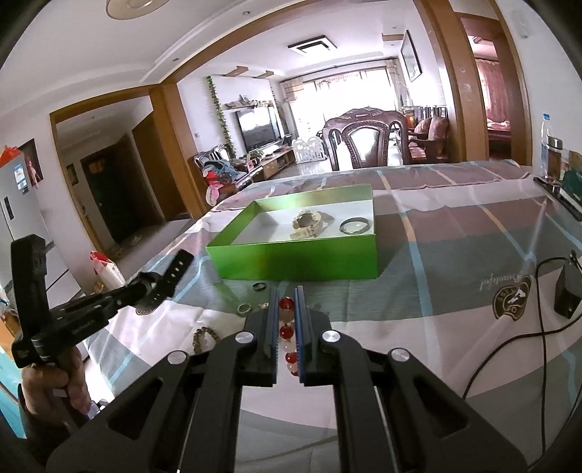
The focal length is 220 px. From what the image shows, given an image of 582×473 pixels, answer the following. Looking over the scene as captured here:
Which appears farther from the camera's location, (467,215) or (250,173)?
(250,173)

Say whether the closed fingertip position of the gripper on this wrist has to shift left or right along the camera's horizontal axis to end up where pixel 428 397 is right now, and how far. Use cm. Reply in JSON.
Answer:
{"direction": "right", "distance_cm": 4.1}

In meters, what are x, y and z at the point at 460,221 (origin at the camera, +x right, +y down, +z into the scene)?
(0.340, -0.031, 0.344)

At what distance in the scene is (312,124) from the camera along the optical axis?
17.796ft

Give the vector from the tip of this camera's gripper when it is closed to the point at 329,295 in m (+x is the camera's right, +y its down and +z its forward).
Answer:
(0.056, 0.044, 0.171)

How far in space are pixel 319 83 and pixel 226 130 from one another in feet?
9.841

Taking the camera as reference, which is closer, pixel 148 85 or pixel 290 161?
pixel 148 85

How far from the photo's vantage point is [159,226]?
3878 mm

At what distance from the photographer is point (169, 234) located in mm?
3251

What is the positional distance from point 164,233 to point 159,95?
89.71 inches

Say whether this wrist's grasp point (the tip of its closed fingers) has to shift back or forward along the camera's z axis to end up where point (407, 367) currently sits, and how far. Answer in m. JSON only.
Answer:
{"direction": "back", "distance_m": 0.075}

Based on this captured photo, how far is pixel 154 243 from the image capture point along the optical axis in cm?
310.8

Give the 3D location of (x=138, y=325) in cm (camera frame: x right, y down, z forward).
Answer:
(-28.3, 16.8, 33.3)

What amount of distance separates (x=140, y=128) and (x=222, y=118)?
1.580 meters

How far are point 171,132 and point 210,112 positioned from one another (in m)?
1.015

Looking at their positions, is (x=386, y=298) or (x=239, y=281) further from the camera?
(x=239, y=281)

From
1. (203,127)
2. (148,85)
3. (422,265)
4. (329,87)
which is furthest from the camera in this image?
(329,87)

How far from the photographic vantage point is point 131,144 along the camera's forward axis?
3291 mm

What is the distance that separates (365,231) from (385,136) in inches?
31.14

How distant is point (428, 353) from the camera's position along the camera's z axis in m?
0.177

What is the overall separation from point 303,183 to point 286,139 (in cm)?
523.4

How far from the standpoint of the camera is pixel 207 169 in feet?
10.245

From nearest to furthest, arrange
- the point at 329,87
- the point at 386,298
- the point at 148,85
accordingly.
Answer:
the point at 386,298 < the point at 148,85 < the point at 329,87

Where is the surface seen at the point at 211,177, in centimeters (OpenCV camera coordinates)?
(-111.7, -87.6, 309.2)

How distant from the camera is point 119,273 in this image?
194.9cm

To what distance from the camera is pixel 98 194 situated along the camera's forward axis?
324.6 cm

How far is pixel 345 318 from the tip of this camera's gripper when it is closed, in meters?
0.159
